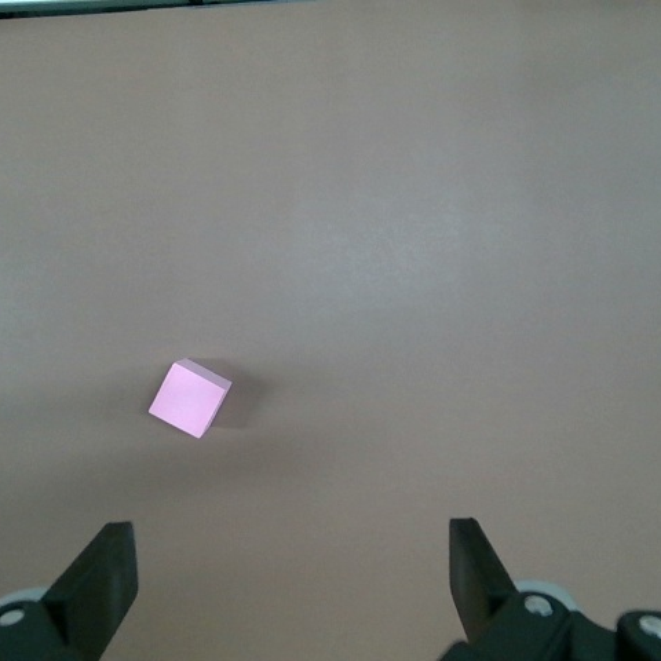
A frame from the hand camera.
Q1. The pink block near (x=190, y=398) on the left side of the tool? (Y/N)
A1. Y

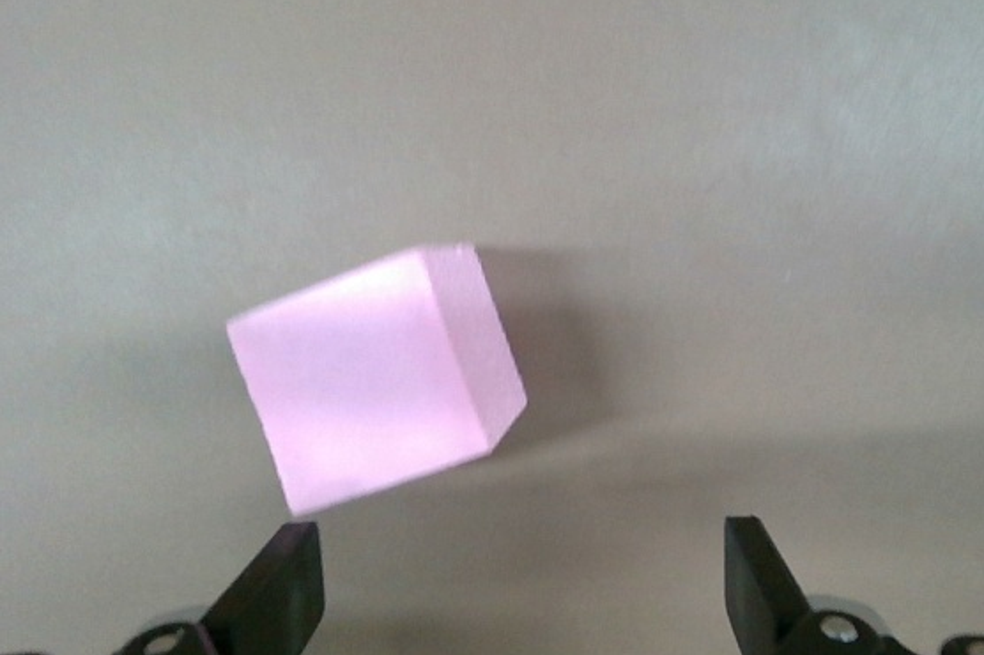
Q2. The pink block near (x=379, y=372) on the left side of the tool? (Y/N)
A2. Y

